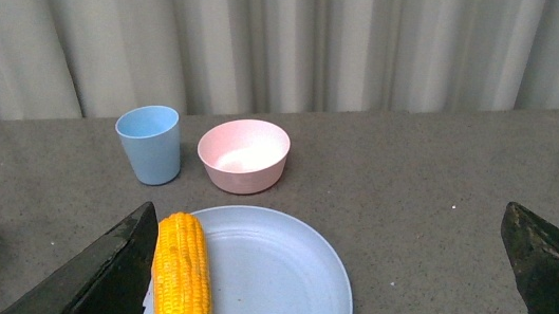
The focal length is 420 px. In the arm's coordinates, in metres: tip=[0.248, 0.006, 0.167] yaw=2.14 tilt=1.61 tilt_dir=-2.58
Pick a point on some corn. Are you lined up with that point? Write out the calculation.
Corn: pixel (182, 284)
Spot straight below the gripper: below the image
Gap right in the image ≈ -0.103 m
Gap up in the image ≈ 0.169 m
Image right, in the arm's axes = (cos(yaw), sin(yaw)) = (cos(2.14), sin(2.14)) = (-0.539, 0.842)
Image up, in the arm's axes = (-sin(yaw), cos(yaw)) = (-0.842, -0.539)
Move = gap right * image right + gap up * image up = -0.103 * (-0.539, 0.842) + 0.169 * (-0.842, -0.539) = (-0.087, -0.178) m
Target = tip + move = (0.248, 0.006) + (-0.087, -0.178) = (0.161, -0.172) m
Distance to move = sqrt((-0.087)^2 + (-0.178)^2) = 0.198 m
Lined up (within 0.02 m)? 0.198 >= 0.02, so no
